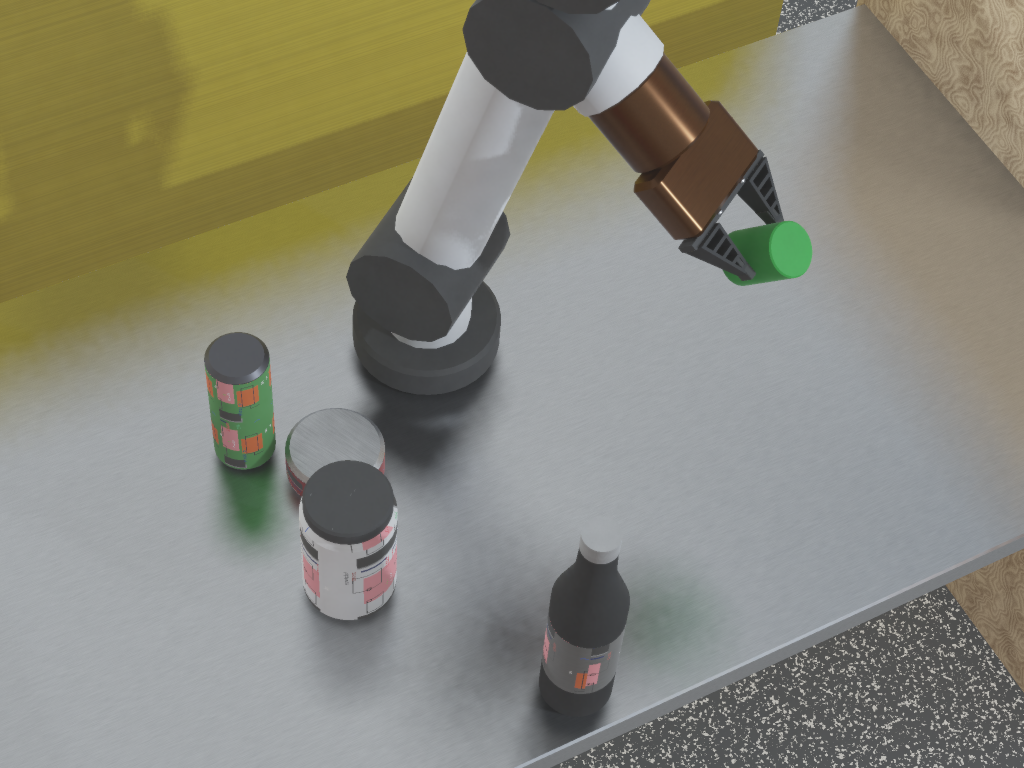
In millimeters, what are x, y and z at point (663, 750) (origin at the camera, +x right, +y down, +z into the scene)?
(171, 414, 2239)

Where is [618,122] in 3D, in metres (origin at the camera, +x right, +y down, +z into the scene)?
(0.076, -0.187, 1.422)

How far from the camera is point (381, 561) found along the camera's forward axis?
1569 millimetres

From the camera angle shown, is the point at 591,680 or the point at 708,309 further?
the point at 708,309

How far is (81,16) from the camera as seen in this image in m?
1.793

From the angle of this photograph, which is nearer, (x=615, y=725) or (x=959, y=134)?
(x=615, y=725)

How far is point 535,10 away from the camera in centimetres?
134.8

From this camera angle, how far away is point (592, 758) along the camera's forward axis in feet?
7.310

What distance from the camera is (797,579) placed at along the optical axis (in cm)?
167.6

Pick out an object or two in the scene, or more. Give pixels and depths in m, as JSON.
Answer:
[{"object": "can", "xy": [240, 400], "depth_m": 1.621}, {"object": "cylinder", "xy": [773, 252], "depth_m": 1.472}]

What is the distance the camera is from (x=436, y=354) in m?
1.750

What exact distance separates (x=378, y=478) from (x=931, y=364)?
1.847 feet

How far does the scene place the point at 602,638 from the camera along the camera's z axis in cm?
148.7

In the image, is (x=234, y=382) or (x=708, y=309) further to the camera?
(x=708, y=309)

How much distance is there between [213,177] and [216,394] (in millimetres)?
480

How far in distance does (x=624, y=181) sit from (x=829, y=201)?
20.0 cm

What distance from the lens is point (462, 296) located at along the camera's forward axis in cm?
167.3

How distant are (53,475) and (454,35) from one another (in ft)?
2.160
